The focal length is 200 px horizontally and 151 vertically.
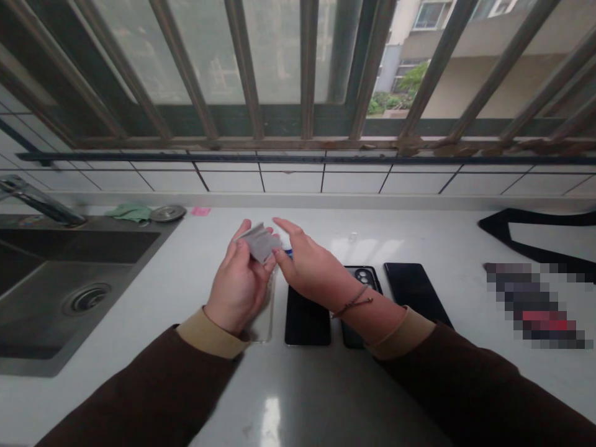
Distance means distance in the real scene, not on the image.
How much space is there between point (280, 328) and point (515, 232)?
21.09 inches

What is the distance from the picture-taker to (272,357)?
27.2 centimetres

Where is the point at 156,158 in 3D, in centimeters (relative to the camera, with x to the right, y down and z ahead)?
(-32.2, -19.8, 45.2)

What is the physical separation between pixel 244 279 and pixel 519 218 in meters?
0.649

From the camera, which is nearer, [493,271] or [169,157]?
[493,271]

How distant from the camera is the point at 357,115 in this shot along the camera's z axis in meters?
0.380

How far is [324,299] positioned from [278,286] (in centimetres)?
13.2

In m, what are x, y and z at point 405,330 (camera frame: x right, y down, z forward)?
(0.117, 0.155, 0.216)

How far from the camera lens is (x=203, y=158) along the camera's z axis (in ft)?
1.470

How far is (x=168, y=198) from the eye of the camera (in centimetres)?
56.0

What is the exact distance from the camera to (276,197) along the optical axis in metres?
0.534

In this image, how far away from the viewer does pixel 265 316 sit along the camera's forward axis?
324mm

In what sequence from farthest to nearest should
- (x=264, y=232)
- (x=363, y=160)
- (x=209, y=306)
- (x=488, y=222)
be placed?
(x=488, y=222) → (x=363, y=160) → (x=264, y=232) → (x=209, y=306)

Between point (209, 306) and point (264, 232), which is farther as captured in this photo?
point (264, 232)

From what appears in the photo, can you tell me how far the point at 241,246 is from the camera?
0.930 ft

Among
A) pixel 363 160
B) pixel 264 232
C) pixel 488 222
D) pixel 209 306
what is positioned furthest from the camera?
pixel 488 222

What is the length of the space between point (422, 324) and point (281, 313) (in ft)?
0.651

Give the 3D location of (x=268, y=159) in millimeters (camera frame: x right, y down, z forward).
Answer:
(-67, -191, 444)

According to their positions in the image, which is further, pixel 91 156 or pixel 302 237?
pixel 91 156

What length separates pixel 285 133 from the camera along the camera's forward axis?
0.502m

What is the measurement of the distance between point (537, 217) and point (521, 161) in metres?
0.188

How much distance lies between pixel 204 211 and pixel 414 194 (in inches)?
22.03

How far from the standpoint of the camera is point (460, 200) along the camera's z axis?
0.507 m
